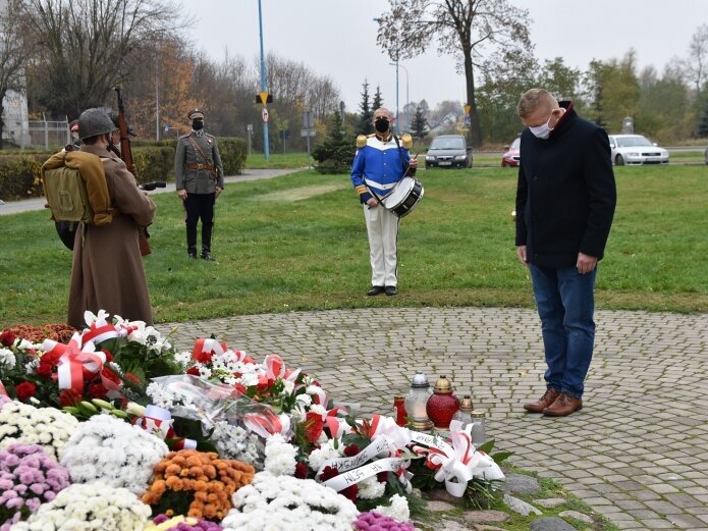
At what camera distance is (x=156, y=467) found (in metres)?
3.21

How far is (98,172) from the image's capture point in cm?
634

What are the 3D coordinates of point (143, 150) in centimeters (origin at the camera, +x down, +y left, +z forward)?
(-434, 794, 3423)

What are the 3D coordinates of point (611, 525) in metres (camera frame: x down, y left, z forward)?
(1.21, -1.20, 4.20)

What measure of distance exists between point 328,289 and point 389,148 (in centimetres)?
199

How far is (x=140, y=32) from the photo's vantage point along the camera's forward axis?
1982 inches

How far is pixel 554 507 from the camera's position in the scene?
4.38 m

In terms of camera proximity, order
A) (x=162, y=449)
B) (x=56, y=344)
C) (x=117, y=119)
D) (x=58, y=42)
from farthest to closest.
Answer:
(x=58, y=42), (x=117, y=119), (x=56, y=344), (x=162, y=449)

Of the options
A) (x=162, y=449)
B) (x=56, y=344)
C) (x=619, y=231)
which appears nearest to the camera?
(x=162, y=449)

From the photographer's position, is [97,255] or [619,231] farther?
[619,231]

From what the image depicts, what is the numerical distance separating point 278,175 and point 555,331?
31.1 meters

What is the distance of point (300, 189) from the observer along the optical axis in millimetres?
29493

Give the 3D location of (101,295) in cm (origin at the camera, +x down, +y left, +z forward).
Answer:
(22, 185, 667)

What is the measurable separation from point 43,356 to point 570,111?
375 centimetres

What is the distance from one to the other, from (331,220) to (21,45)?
36082 millimetres

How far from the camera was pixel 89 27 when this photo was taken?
48.8 metres

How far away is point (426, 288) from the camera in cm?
1139

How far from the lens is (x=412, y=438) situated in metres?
4.37

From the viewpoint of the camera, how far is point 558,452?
5.36m

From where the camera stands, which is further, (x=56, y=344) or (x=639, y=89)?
(x=639, y=89)

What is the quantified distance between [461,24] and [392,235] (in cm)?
5124

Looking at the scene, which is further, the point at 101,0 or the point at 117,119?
the point at 101,0

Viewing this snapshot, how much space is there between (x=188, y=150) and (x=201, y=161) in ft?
0.79
